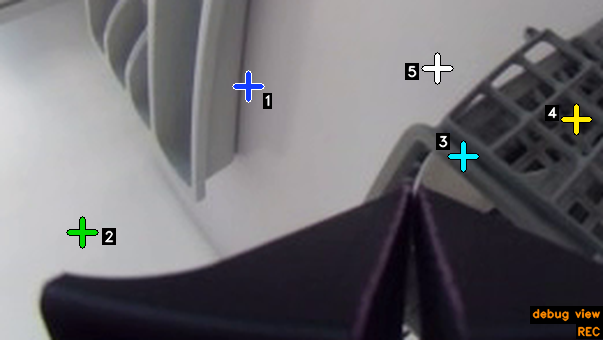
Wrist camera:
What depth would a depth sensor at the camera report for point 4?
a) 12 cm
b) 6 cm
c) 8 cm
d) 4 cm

a

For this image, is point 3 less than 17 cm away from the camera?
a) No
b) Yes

b

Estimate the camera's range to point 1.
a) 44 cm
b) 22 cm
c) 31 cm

a

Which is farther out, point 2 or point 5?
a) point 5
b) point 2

b

